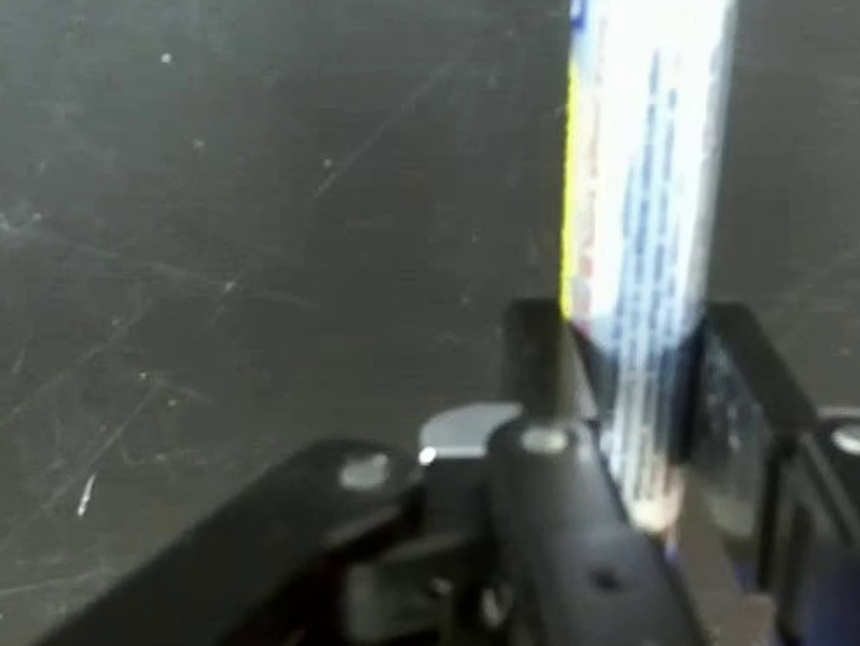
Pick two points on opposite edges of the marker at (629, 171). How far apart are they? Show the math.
True size: about 1.8 cm
Edge pixels: (565, 165), (717, 181)
Size in pixels = sqrt((717 - 565)^2 + (181 - 165)^2) = 153 px
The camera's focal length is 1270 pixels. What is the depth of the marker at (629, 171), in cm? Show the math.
Distance from the camera = focal length * true size / size in pixels = 1270 * 1.8 / 153 = 14.9 cm
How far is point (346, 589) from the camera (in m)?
0.113
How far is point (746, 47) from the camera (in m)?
0.190
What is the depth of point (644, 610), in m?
0.094
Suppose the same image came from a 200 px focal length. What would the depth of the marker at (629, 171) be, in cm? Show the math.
Distance from the camera = focal length * true size / size in pixels = 200 * 1.8 / 153 = 2.4 cm
